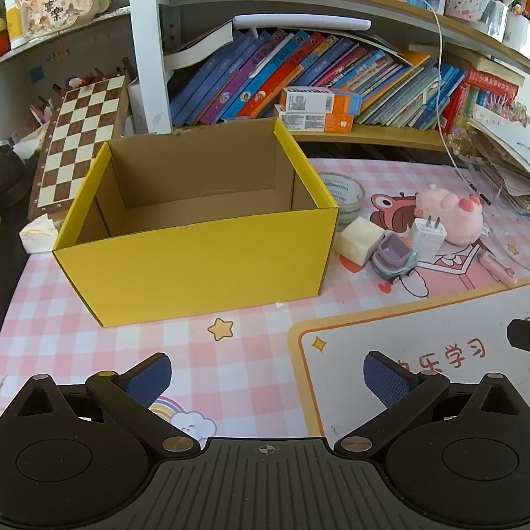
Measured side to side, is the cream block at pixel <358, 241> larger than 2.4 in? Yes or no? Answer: No.
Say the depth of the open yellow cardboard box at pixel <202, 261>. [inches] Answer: Approx. 9.8 in.
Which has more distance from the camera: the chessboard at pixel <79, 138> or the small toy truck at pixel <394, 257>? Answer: The chessboard.
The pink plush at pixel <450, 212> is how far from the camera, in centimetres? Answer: Approx. 35.4 cm.
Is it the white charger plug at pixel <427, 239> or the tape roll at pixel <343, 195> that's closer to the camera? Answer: The white charger plug.
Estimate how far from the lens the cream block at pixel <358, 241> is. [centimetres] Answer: Approx. 34.5 cm.
